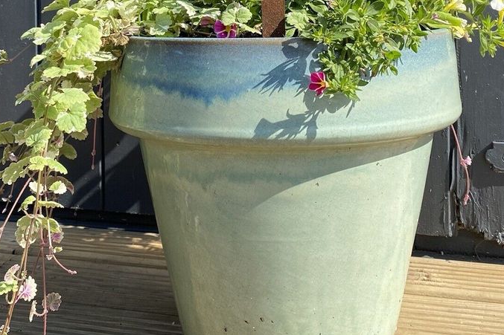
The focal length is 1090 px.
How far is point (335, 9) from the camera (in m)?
0.987
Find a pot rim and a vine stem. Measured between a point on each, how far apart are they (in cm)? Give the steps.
Pot rim: pixel (258, 38), depth ≈ 96.7 cm
Vine stem: pixel (464, 165), depth ≈ 127.6 cm
Gap across the image ≈ 28.6 cm
Depth gap = 127.6 − 96.7 = 30.9 cm
Total distance = √(gap across the image² + depth gap²) = √(28.6² + 30.9²) = 42.1 cm
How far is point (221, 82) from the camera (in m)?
0.972
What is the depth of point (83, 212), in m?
1.491
